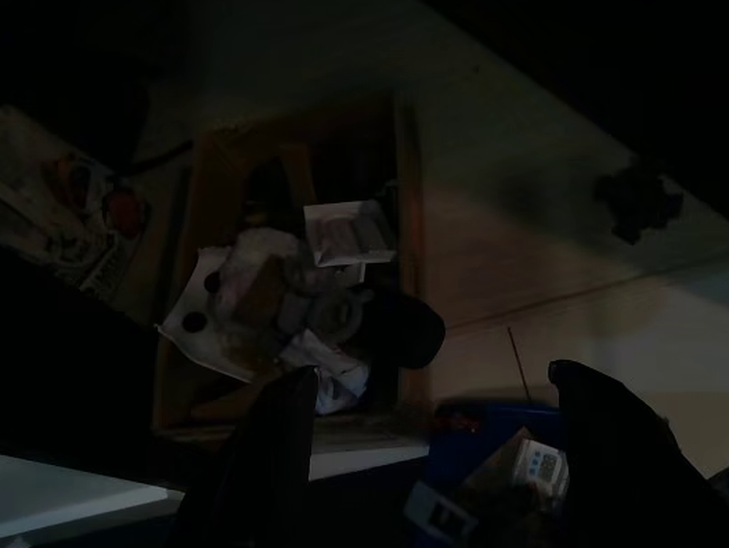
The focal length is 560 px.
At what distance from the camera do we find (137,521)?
775 millimetres

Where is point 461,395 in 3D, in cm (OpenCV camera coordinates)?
(11.8, 14.9, 69.0)

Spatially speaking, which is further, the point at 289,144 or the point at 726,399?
the point at 289,144

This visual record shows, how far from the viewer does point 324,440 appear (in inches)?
25.69

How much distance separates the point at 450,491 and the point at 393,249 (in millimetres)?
280

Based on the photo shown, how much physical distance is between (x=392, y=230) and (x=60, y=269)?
0.523m

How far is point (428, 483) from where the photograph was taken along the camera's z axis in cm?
65.0

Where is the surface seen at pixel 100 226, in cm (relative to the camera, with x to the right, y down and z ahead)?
(-41.2, -7.4, 90.2)

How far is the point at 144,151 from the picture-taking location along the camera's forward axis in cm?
109.3

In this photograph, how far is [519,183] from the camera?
80.2cm

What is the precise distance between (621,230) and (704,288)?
0.386 feet

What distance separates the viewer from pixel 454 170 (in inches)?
33.26

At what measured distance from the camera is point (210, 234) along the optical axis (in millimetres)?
778

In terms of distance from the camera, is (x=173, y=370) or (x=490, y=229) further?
(x=490, y=229)

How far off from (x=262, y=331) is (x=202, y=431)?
12.2cm

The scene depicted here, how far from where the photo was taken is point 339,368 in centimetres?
58.2

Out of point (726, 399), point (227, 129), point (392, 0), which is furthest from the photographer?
point (392, 0)

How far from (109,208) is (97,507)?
0.459 meters

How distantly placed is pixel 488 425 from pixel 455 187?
1.163ft

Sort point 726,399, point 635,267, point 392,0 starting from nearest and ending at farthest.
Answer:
point 726,399 → point 635,267 → point 392,0

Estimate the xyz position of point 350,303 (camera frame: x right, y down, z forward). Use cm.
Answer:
(-1.5, 3.2, 59.5)

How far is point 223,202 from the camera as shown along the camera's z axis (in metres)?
0.824

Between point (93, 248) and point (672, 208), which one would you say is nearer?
point (672, 208)
